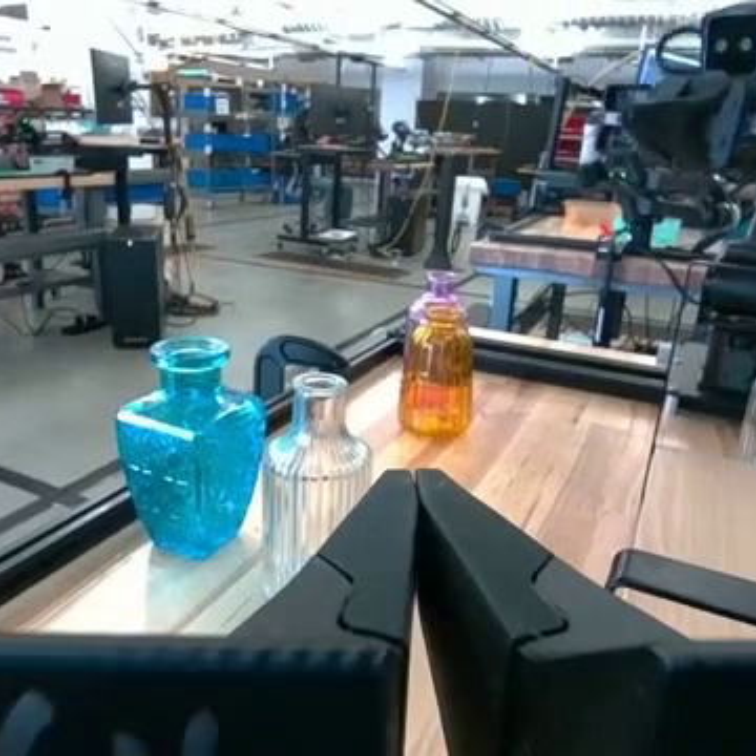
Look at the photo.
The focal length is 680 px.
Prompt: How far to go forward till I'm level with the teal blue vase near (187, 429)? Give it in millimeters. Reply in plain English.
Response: The approach-axis offset between the TCP and the teal blue vase near (187, 429) is 254 millimeters.

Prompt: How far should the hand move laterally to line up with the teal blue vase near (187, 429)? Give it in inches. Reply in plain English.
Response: Relative to the jaws, the side-to-side position of the teal blue vase near (187, 429) is 4.2 inches left.

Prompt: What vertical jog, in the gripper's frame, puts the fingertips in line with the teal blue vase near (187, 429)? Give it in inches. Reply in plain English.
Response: The TCP, moving up or down in the end effector's frame to center on the teal blue vase near (187, 429), needs to go 3.9 inches down.

